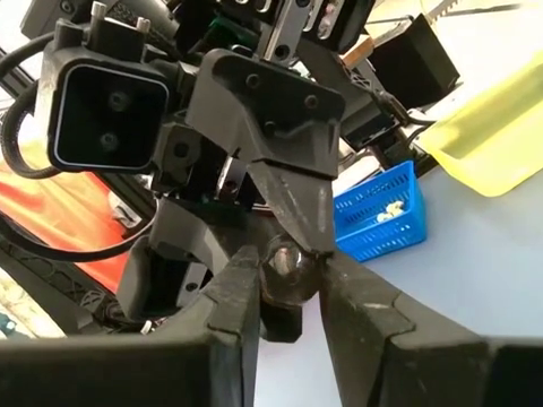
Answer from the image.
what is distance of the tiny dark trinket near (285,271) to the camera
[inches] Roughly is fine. 4 inches.
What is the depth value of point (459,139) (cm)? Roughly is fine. 52 centimetres.
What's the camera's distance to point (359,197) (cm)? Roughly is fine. 57 centimetres.
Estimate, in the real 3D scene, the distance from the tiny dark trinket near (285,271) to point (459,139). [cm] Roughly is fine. 51 centimetres.
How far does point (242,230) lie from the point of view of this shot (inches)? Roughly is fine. 6 inches.
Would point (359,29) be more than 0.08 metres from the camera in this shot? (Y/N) Y.
